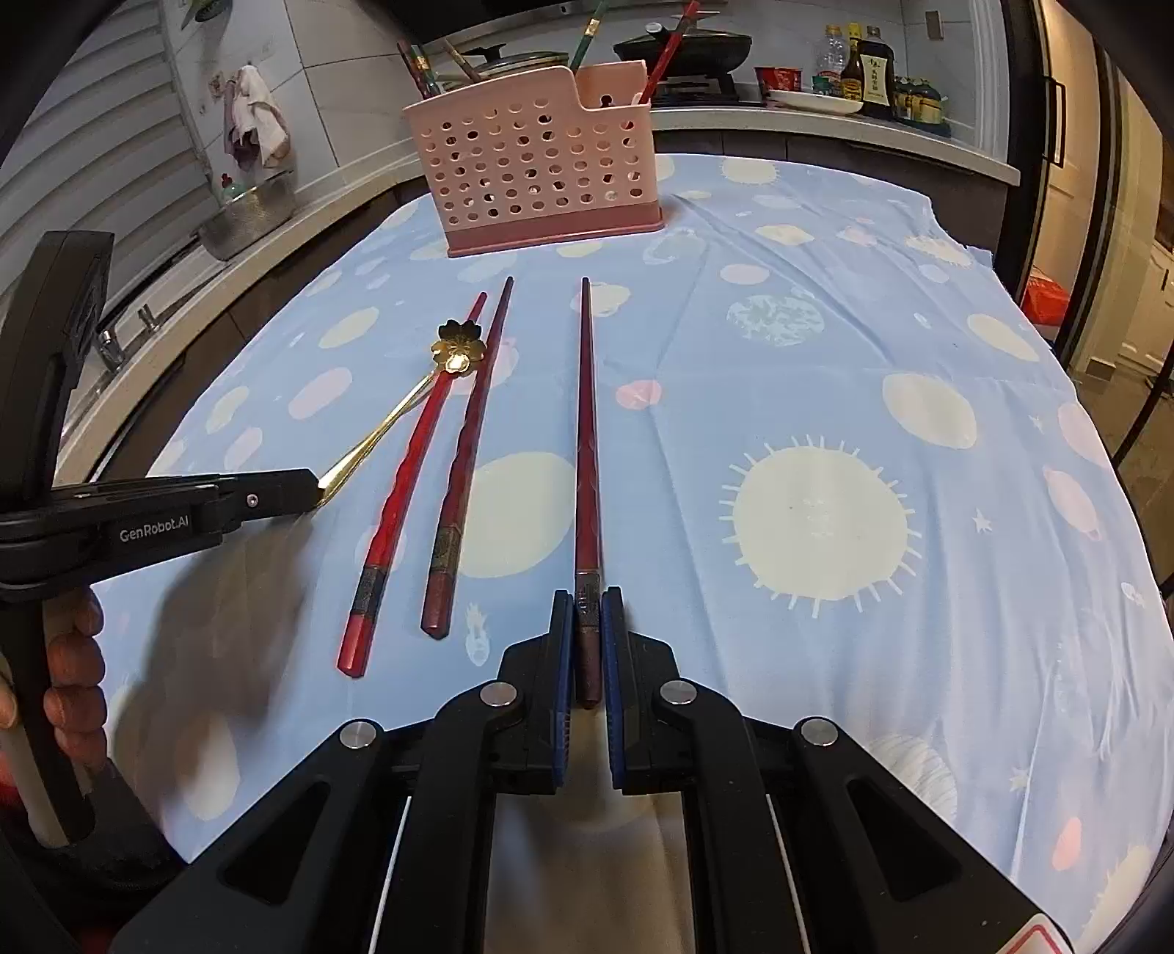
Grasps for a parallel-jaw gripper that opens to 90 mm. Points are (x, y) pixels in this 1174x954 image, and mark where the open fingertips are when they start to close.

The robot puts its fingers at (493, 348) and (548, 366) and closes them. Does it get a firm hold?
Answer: No

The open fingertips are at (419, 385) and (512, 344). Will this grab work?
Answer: No

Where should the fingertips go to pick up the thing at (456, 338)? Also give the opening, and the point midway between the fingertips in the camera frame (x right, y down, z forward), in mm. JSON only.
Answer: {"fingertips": [[416, 373], [506, 334]], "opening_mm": 51, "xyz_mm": [-67, -73, 222]}

